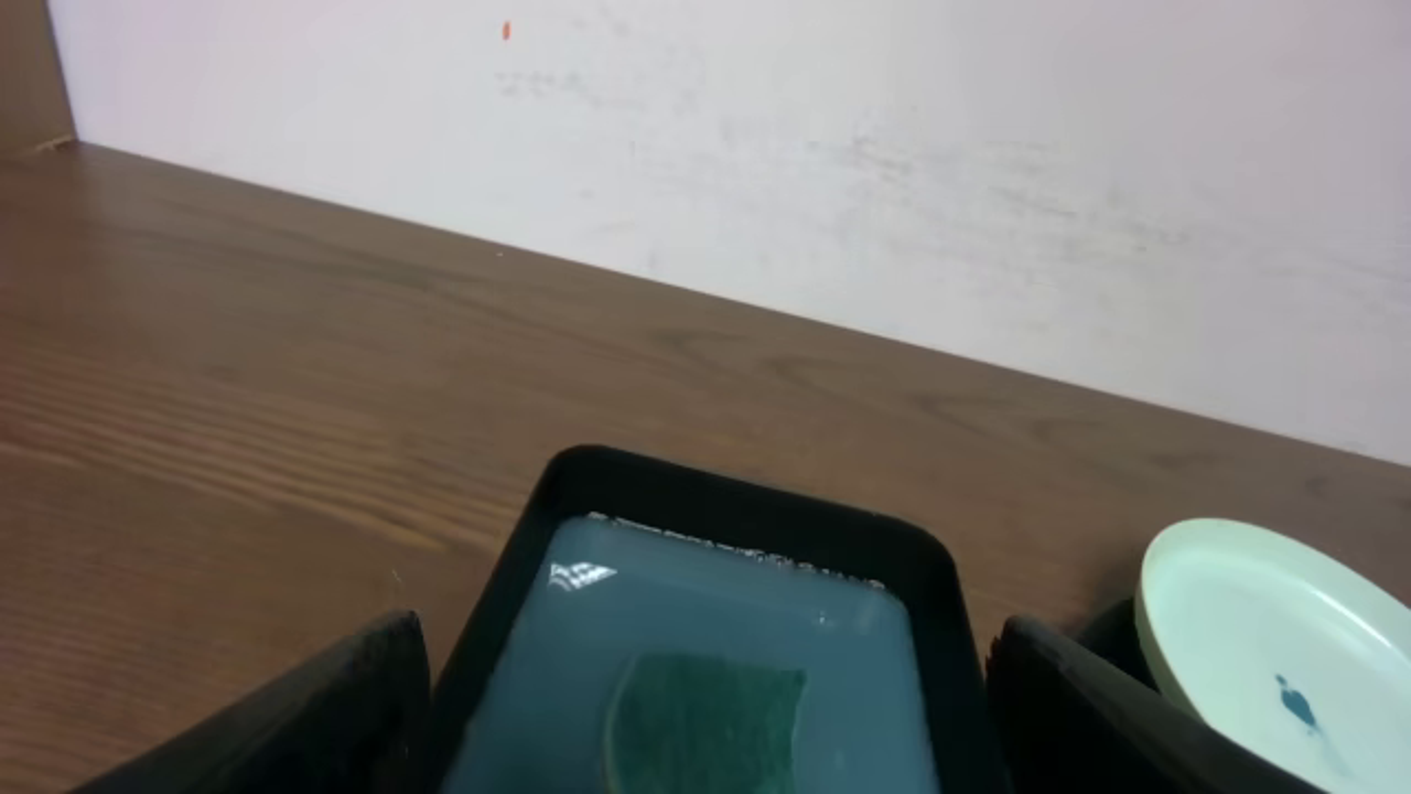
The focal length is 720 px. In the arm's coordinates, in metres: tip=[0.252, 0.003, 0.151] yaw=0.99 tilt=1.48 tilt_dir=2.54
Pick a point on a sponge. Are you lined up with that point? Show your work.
Sponge: at (704, 717)
Spot straight below the gripper: below the picture
Error right in the picture ≈ 0.036 m
Error up in the picture ≈ 0.102 m
Picture right, in the arm's axes = (cos(yaw), sin(yaw)) = (cos(0.99), sin(0.99)) = (0.549, 0.836)
Picture up, in the arm's axes = (-sin(yaw), cos(yaw)) = (-0.836, 0.549)
Move = error right * picture right + error up * picture up = 0.036 * (0.549, 0.836) + 0.102 * (-0.836, 0.549) = (-0.066, 0.086) m
Target = tip + move = (0.252, 0.003) + (-0.066, 0.086) = (0.186, 0.089) m
Length of the move = sqrt((-0.066)^2 + 0.086^2) = 0.108 m
Lined up (within 0.02 m)? 0.108 >= 0.02, so no
